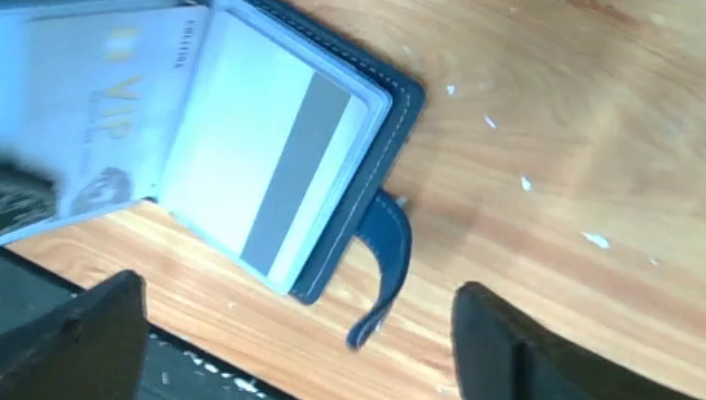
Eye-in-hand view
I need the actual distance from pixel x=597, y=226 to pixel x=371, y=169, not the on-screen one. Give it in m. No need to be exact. 0.07m
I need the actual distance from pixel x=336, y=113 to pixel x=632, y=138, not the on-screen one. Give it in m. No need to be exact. 0.08m
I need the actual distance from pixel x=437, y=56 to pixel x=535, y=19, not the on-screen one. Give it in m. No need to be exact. 0.03m
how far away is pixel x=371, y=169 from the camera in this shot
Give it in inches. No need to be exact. 8in
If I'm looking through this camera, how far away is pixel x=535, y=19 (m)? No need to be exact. 0.17m
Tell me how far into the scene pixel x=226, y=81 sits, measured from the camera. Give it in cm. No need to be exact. 21cm
